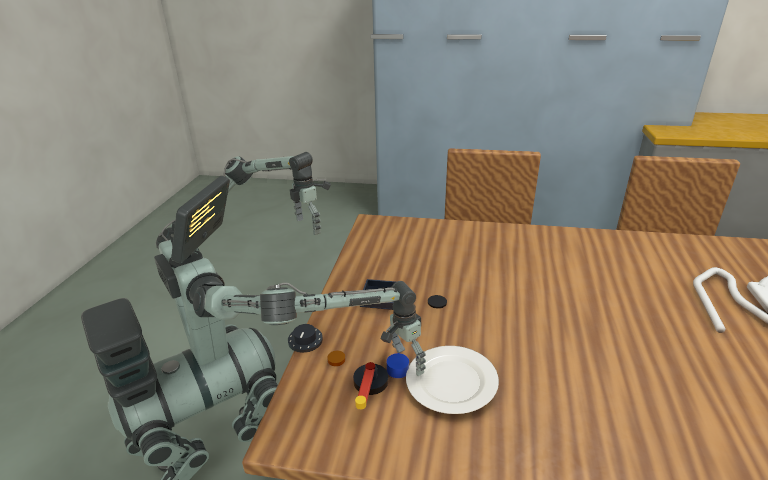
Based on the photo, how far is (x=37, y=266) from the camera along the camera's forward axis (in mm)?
3040

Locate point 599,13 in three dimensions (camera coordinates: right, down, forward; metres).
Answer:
(1.298, -1.364, 2.964)

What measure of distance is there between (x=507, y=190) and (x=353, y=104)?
2096 mm

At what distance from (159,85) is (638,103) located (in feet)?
12.010

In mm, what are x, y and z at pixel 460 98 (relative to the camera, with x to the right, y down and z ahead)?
(521, -963, 3349)

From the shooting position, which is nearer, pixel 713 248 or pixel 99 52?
pixel 713 248

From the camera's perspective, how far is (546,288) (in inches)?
70.59

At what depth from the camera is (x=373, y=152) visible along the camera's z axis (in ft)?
14.419

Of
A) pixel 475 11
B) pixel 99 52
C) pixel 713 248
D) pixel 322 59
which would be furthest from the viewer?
pixel 322 59

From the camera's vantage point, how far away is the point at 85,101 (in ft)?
10.922

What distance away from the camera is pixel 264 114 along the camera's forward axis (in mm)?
4390

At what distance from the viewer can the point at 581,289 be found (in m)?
1.784

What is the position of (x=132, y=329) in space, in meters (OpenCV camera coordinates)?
(-0.762, 0.271, 1.490)

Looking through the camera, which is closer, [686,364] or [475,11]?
[686,364]

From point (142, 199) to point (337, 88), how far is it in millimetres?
1841

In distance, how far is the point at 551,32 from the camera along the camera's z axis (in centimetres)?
305.7

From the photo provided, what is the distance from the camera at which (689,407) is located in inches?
51.75

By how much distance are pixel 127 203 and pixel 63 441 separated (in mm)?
2108

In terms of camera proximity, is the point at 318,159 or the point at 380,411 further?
the point at 318,159

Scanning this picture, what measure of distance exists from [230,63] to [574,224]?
311.6 cm

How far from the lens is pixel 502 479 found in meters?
1.144

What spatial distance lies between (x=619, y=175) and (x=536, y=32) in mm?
1147

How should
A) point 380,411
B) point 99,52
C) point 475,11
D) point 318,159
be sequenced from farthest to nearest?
1. point 318,159
2. point 99,52
3. point 475,11
4. point 380,411
